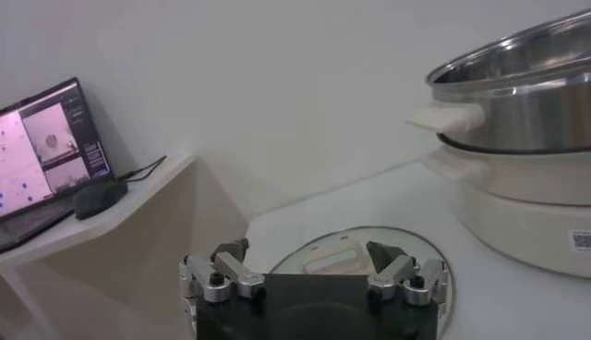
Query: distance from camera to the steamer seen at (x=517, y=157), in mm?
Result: 279 mm
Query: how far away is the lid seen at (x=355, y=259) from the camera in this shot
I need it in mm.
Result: 404 mm
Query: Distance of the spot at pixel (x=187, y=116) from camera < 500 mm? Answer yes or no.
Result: No
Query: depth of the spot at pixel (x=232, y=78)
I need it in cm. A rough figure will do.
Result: 67 cm
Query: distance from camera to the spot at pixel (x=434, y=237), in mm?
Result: 444 mm
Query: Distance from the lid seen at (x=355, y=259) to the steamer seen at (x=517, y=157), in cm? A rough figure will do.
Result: 22 cm
